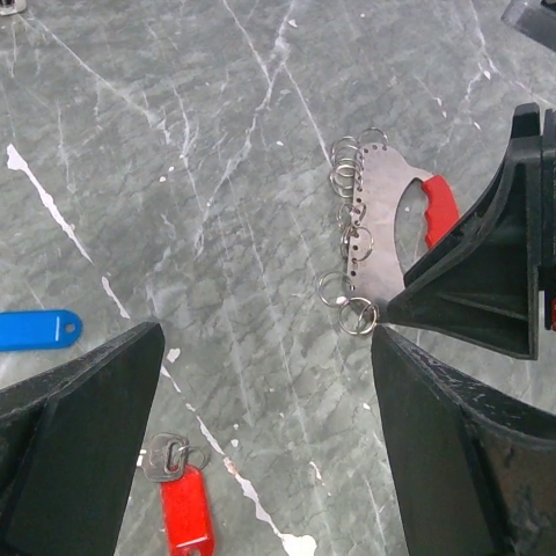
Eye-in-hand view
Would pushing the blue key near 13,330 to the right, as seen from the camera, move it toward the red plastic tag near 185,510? yes
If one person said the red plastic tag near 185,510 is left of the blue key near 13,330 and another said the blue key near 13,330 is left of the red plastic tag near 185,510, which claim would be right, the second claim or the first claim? the second claim
